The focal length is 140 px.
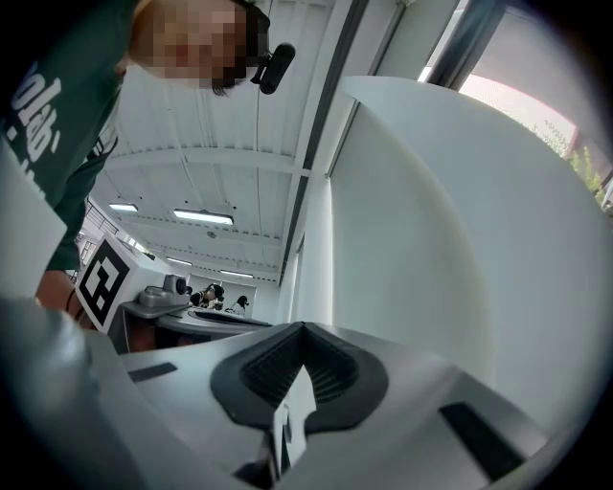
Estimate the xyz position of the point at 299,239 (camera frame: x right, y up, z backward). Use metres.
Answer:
(-0.109, 0.135, -2.437)

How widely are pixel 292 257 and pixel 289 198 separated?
1.37 m

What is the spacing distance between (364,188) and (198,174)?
225.4 cm

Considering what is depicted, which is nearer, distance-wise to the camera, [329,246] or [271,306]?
[329,246]

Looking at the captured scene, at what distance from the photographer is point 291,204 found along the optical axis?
1.98 m

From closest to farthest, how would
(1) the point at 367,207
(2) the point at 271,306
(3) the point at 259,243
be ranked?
1. (1) the point at 367,207
2. (3) the point at 259,243
3. (2) the point at 271,306

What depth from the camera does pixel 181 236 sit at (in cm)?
323.5

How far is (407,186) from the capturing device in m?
0.38

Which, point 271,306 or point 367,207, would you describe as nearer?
point 367,207

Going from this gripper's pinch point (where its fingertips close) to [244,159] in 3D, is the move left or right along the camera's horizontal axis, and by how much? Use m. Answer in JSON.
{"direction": "left", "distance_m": 0.683}

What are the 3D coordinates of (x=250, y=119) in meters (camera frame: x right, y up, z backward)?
(-0.571, 1.332, -1.148)

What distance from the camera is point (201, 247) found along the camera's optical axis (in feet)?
12.14

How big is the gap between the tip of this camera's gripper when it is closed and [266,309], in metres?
5.79

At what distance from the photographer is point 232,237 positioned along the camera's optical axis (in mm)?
2913

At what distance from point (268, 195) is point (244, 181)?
0.41 metres

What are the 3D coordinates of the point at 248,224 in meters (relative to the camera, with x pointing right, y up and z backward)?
(-1.127, 0.460, -2.720)

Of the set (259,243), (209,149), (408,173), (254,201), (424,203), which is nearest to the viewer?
(424,203)

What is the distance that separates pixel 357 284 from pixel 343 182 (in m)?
0.74

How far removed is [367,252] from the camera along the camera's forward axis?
575 millimetres

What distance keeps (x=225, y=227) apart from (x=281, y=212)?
1.36m

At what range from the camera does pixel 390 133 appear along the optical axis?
454mm

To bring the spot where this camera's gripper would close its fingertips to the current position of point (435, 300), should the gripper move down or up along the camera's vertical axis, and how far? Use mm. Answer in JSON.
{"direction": "down", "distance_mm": 62}

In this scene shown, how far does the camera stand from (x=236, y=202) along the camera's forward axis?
2.21m

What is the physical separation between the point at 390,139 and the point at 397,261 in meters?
0.49

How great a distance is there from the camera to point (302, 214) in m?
2.04

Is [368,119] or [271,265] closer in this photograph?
[368,119]

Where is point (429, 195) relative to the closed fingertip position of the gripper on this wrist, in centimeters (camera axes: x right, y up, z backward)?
(32.4, 18.7, -18.6)
